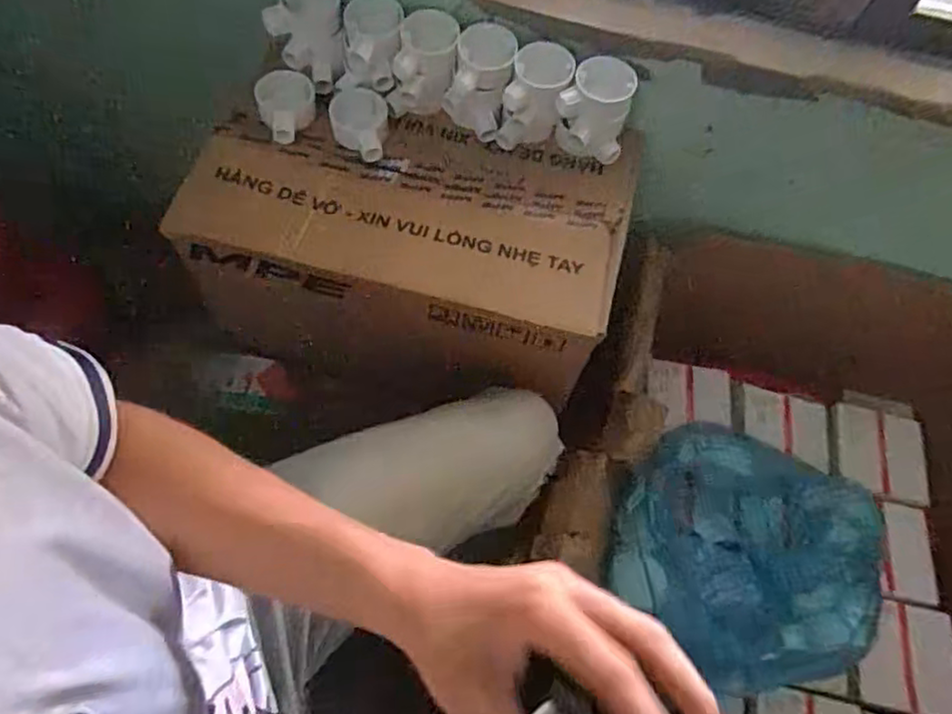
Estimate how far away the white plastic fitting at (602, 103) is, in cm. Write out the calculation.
Endpoints: (611, 55), (580, 158)
Actual span ≈ 12.1 cm
Apparent span = √((611 - 580)² + (158 - 55)²) = 108 px
Focal length ≈ 660 px
Distance from the camera = focal length × actual span / apparent span = 660 × 12.1 / 108 = 73.9 cm
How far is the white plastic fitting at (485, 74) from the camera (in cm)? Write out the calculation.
Endpoints: (495, 22), (468, 133)
Actual span ≈ 13.1 cm
Apparent span = √((495 - 468)² + (133 - 22)²) = 114 px
Distance from the camera = focal length × actual span / apparent span = 660 × 13.1 / 114 = 75.8 cm
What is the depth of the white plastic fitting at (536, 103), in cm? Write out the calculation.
Endpoints: (545, 41), (510, 151)
Actual span ≈ 13.2 cm
Apparent span = √((545 - 510)² + (151 - 41)²) = 115 px
Distance from the camera = focal length × actual span / apparent span = 660 × 13.2 / 115 = 75.8 cm
